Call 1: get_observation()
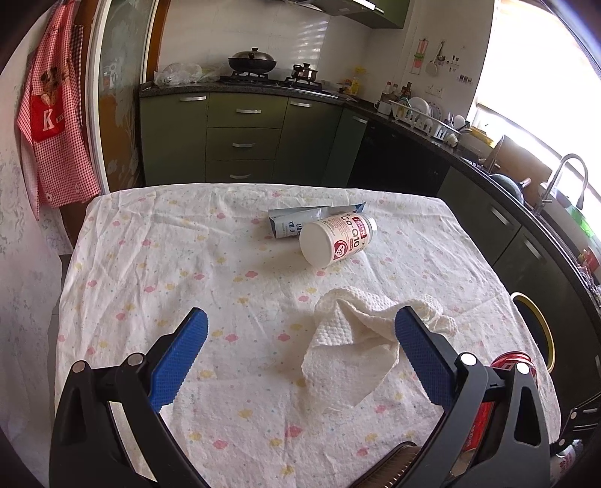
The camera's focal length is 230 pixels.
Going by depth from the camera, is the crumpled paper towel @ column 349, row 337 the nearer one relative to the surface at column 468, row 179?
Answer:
Yes
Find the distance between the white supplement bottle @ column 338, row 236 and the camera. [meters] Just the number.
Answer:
0.217
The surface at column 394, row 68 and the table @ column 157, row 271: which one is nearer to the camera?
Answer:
table @ column 157, row 271
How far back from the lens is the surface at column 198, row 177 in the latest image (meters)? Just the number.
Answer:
1.313
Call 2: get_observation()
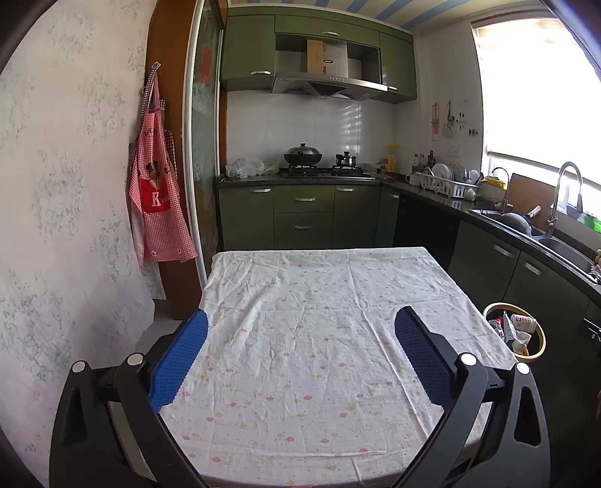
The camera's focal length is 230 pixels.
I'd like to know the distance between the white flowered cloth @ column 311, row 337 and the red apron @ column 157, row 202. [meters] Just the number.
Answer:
0.961
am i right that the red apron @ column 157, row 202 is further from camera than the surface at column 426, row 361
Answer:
Yes
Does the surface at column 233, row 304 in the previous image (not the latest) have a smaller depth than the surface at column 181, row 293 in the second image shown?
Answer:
Yes
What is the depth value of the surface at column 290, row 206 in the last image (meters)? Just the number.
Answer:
1.710
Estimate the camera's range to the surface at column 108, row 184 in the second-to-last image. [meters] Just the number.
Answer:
0.637
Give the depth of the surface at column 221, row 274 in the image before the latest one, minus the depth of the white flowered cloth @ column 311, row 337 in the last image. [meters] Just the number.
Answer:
-0.162
